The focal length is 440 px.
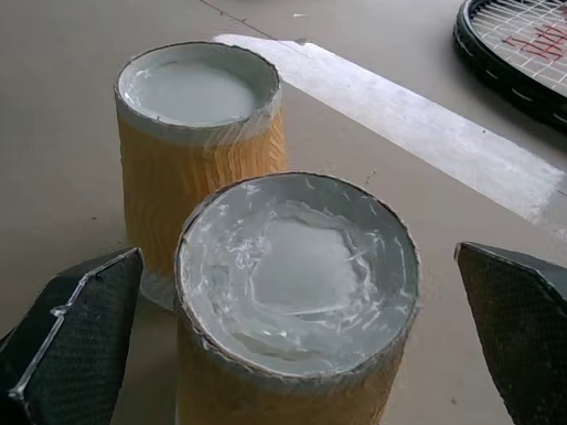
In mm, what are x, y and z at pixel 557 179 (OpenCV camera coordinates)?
(146, -18, 238)

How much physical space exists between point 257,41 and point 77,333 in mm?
284

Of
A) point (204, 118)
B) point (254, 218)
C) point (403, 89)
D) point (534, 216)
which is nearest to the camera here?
point (254, 218)

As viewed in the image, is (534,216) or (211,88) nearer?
(211,88)

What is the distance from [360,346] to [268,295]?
0.063ft

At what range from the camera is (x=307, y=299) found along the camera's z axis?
0.09 metres

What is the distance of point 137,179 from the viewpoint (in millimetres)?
134

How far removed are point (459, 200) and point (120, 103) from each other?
6.61 inches

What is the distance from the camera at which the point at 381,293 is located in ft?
0.28

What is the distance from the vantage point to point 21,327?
0.205 feet

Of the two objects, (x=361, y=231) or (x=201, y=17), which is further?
(x=201, y=17)

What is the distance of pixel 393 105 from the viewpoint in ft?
0.88

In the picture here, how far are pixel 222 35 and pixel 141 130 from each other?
221mm

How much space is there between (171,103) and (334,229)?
63mm

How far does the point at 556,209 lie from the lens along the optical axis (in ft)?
0.73

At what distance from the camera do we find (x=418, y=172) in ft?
0.76

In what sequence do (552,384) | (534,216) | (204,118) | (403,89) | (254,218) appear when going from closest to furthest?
1. (552,384)
2. (254,218)
3. (204,118)
4. (534,216)
5. (403,89)

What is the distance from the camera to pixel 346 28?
1.094ft

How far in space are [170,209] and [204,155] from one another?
0.02m

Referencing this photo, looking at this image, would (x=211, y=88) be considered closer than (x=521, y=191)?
Yes

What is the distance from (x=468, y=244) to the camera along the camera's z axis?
0.10 metres

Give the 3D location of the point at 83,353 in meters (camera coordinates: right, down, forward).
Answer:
(-0.033, 0.023, 0.069)

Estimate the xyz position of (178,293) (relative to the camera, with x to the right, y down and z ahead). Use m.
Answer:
(-0.019, 0.015, 0.079)
